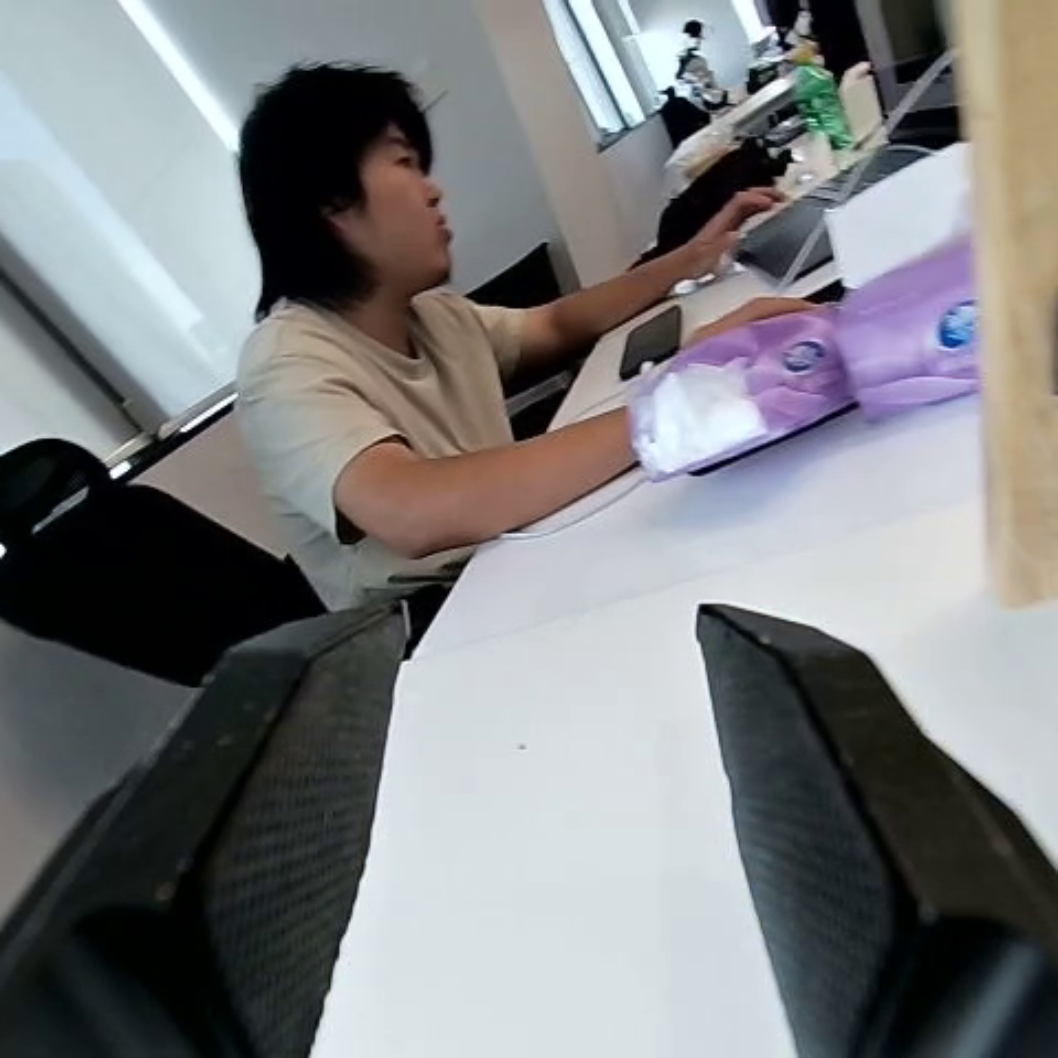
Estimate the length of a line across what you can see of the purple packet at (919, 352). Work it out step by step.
Actual span ~ 7.7 cm
Endpoints: (897, 269), (934, 403)
Span in the image = sqrt((934 - 897)**2 + (403 - 269)**2) = 139 px
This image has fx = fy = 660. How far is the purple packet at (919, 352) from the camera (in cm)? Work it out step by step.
Distance from the camera = focal length * actual span / span in the image = 660 * 7.7 / 139 = 36.6 cm
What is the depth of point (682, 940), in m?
0.21
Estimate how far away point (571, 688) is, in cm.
35.3
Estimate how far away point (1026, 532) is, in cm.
21.8
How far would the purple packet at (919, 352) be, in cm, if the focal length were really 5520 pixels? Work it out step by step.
Distance from the camera = focal length * actual span / span in the image = 5520 * 7.7 / 139 = 305.8 cm
